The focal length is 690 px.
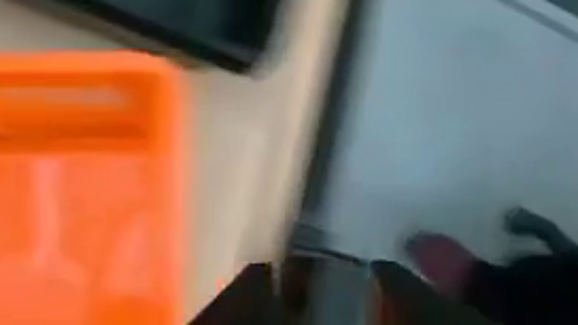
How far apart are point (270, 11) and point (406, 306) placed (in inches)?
6.79

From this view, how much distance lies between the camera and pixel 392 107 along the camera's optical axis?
134.7cm

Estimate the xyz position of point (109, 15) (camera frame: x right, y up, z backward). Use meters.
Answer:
(-0.061, 0.049, -0.230)

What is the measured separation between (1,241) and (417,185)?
113.5cm

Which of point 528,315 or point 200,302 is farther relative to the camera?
point 528,315

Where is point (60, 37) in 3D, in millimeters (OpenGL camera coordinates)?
(-107, 58, -317)

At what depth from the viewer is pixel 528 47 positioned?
152.2 centimetres

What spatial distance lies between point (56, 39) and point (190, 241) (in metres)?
0.115

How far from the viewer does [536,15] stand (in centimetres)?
154.6

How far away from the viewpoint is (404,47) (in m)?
1.385

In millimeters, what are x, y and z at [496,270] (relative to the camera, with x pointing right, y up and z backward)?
(362, -191, -1222)

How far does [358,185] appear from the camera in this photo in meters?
1.279

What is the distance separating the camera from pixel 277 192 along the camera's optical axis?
336 mm

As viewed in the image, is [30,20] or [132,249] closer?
[132,249]

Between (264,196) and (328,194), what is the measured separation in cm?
4.4

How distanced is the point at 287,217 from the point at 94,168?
0.106 m

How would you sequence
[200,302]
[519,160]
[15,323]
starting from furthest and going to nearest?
[519,160] > [200,302] > [15,323]

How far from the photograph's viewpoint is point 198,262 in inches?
11.47

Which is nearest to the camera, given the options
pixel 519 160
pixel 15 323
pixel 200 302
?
pixel 15 323

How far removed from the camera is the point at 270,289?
97 mm

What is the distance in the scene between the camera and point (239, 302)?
0.088 meters

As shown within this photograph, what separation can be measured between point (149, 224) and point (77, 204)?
0.097 ft
